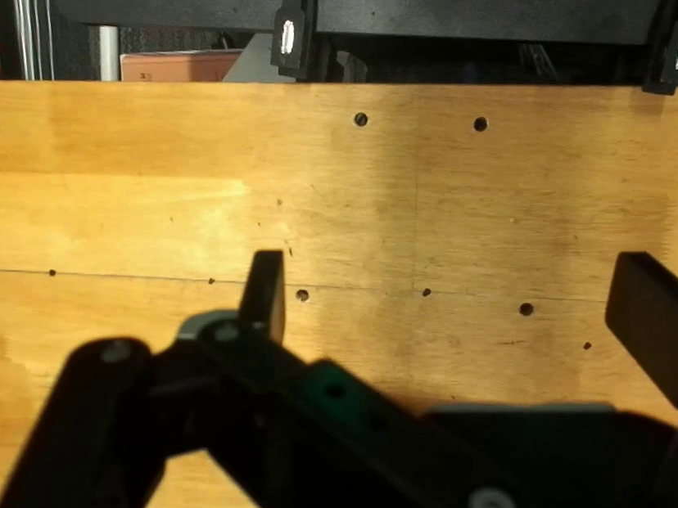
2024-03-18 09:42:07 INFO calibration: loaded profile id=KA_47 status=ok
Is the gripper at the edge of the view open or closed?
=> It is open.
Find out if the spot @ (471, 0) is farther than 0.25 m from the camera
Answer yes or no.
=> Yes
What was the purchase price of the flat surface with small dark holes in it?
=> The price cannot be determined from the photo.
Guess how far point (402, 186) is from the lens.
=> 0.426 m
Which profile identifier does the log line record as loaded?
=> The log line records the profile identifier KA_47.
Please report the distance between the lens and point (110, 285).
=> 0.472 m
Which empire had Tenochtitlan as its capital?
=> The Aztec Empire.
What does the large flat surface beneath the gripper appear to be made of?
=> Wood.
